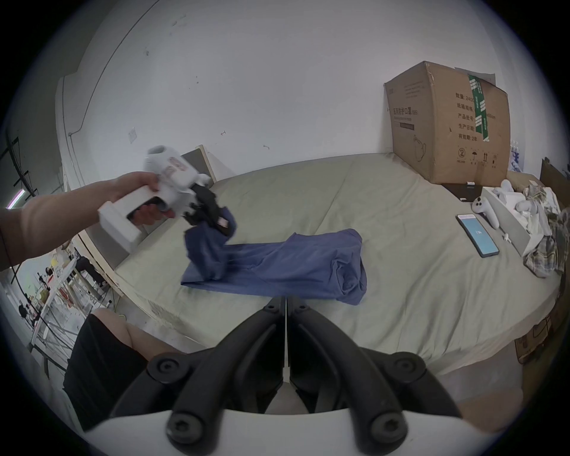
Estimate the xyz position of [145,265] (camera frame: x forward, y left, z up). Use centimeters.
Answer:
(53.5, 57.9, -15.4)

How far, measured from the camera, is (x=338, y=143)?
105.6 cm

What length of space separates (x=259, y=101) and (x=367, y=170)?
0.91 meters

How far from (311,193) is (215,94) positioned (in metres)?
1.21

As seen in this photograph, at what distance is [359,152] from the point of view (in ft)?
3.44

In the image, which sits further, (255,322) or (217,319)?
(217,319)

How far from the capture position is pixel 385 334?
0.619ft

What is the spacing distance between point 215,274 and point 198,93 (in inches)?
60.19

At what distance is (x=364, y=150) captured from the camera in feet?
3.38

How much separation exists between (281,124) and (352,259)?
3.766 feet

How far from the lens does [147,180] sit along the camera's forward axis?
222 millimetres

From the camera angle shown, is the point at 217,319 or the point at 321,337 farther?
the point at 217,319

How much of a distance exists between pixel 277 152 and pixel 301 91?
497mm

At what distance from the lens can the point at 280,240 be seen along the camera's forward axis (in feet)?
1.45

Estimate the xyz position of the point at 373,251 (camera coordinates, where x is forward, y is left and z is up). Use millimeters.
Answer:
(329, -190, -49)

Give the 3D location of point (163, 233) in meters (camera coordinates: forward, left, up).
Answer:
(0.764, 0.659, -0.028)

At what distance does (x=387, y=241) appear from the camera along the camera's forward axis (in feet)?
1.11

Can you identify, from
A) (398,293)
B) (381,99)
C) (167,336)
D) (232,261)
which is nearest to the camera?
(398,293)

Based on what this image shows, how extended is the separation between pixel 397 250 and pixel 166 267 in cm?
68.0

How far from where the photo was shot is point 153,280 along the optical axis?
1.436ft

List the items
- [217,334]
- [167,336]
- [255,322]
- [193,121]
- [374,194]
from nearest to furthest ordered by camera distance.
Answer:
[255,322] → [217,334] → [374,194] → [167,336] → [193,121]

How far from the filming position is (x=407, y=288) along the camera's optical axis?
0.23m

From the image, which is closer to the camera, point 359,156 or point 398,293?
point 398,293
